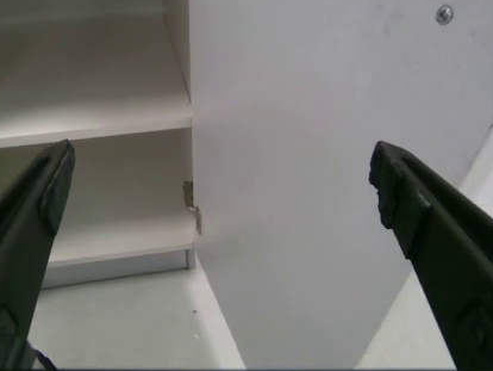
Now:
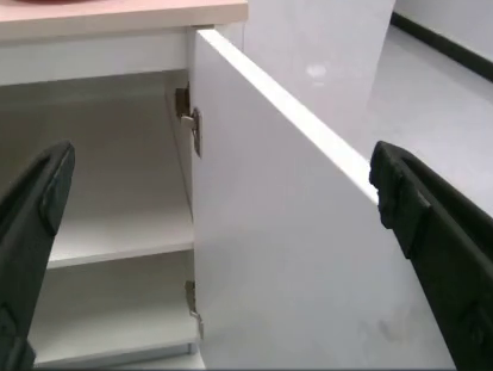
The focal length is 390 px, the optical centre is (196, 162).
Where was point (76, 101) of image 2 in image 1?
[69, 11]
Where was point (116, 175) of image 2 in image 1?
[109, 64]
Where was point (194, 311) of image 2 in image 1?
[192, 207]
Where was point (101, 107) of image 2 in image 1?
[95, 15]
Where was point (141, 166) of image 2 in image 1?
[135, 56]
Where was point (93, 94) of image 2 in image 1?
[87, 7]
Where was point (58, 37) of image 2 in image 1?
out of view
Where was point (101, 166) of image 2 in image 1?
[94, 57]
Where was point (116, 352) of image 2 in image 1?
[110, 256]
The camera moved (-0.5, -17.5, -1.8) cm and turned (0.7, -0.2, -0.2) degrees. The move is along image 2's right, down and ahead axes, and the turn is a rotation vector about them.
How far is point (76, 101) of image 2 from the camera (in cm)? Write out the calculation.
Same point in image 1: (69, 11)
Lens distortion: small
Without the rotation = (69, 11) rotated by (-0.7, 0.2, 0.2) degrees = (72, 16)
Disparity in y = 16 - 101 = -85 px
Pixels from centre = 16 - 162 = -146 px
Depth = (focal length * move down - pixels from centre * move ahead) / disparity = (390 * (-17.5) - (-146) * (-1.8)) / (-85) = (-6825 - 262.8) / (-85) = -7087.8 / (-85) = 83.4 cm
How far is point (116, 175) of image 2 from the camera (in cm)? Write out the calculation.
Same point in image 1: (109, 64)
Lens distortion: small
Without the rotation = (109, 64) rotated by (-0.7, 0.2, 0.2) degrees = (111, 69)
Disparity in y = 69 - 175 = -106 px
Pixels from centre = 69 - 162 = -93 px
Depth = (focal length * move down - pixels from centre * move ahead) / disparity = (390 * (-17.5) - (-93) * (-1.8)) / (-106) = (-6825 - 167.4) / (-106) = -6992.4 / (-106) = 66.0 cm
